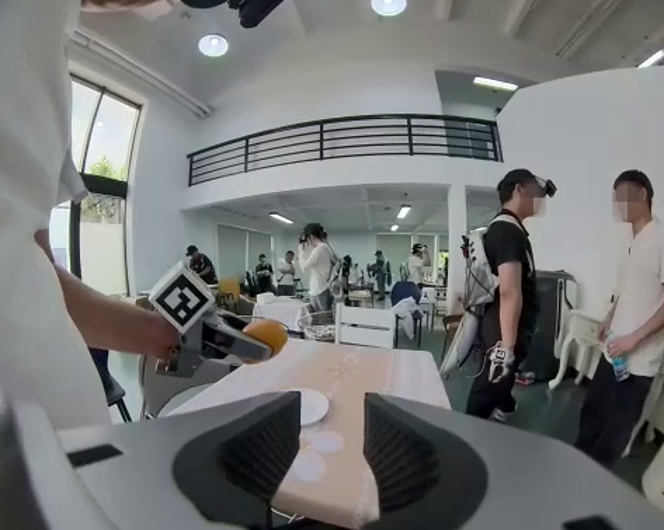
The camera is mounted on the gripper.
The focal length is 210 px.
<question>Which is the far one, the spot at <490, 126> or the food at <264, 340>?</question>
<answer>The spot at <490, 126>.</answer>
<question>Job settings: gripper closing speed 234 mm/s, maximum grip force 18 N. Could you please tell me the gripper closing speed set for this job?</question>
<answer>234 mm/s</answer>
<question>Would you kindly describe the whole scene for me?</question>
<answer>The photo shows a bright, white-walled hall with a black-railed balcony above and several people standing around, some wearing headgear. In the foreground is a table with a patterned runner and a round white dish, and an arm on the left holds a gripper with an orange item. Two people stand on the right, one of them holding a bottle.</answer>
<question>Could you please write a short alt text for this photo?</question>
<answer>A hand-held gripper with a square black-and-white marker holds an orange, round item beside a table in a busy hall.</answer>
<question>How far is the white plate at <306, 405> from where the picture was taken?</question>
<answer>0.47 meters.</answer>
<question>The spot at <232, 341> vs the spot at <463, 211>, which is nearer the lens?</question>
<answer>The spot at <232, 341>.</answer>
